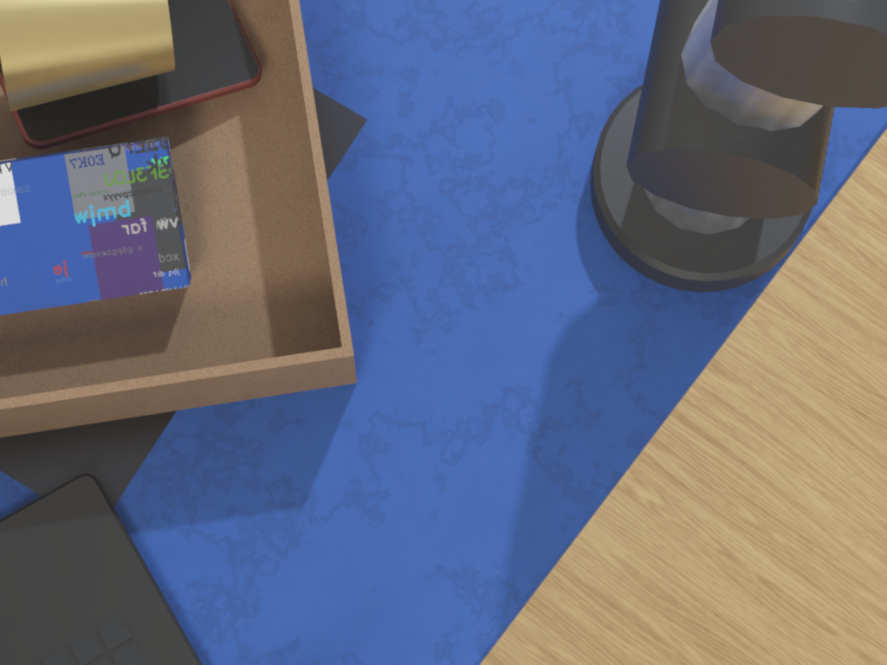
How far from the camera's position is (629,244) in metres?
1.390

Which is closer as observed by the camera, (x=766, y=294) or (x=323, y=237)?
(x=323, y=237)

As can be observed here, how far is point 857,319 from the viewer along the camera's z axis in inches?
84.56

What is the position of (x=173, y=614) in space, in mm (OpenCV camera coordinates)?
(-163, 171, 1354)

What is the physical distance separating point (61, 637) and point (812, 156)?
53.0 centimetres

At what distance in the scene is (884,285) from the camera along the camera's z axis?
7.075ft

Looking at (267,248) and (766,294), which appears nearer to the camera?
(267,248)

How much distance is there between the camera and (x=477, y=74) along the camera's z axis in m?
1.450

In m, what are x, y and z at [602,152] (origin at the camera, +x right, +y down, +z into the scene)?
(0.100, -0.113, 1.402)

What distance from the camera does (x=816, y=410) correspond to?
2126 millimetres

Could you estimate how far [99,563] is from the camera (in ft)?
4.458

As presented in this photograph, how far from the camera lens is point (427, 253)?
4.662 ft

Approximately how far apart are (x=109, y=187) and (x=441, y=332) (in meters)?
0.225

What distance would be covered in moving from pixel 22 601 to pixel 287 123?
1.131 ft

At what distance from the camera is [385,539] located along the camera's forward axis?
4.517 ft

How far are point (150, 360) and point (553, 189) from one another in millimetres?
278

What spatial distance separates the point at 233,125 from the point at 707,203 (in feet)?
1.091

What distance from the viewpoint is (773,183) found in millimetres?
1219

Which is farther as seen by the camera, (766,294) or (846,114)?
(766,294)

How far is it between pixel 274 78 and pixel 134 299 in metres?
0.170

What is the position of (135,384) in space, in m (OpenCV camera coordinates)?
(-0.182, 0.030, 1.321)
